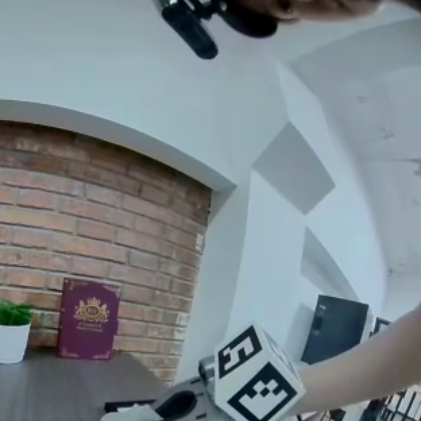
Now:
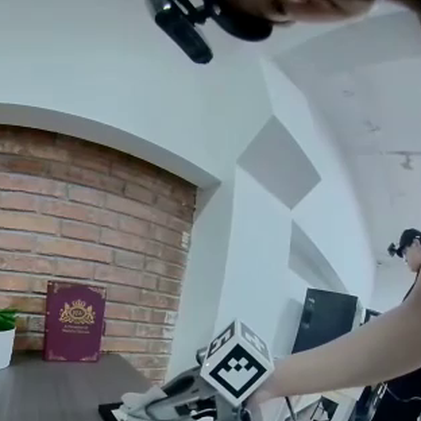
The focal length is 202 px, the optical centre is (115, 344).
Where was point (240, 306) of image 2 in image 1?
[252, 311]
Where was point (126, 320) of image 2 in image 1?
[138, 320]
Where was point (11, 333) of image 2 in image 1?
[26, 329]
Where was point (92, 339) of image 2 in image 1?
[105, 337]
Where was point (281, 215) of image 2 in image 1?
[294, 220]
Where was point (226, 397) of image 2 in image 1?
moved
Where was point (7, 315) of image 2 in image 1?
[23, 310]
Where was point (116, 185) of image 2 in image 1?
[133, 186]
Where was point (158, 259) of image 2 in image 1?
[172, 261]
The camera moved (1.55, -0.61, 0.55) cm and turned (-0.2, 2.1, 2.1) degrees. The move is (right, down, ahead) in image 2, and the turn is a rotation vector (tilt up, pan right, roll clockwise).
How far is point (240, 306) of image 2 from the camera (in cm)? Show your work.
Same point in image 1: (252, 311)
Lens distortion: too large to triangulate
Estimated depth ≈ 63.7 cm
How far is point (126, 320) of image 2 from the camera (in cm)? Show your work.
Same point in image 1: (138, 320)
Lens distortion: small
Corrected for the turn = (138, 320) rotated by (0.2, -2.1, -2.1) degrees = (130, 319)
Parallax in x = 130 - 126 = 4 px, too small to triangulate
Estimated depth ≈ 71.2 cm
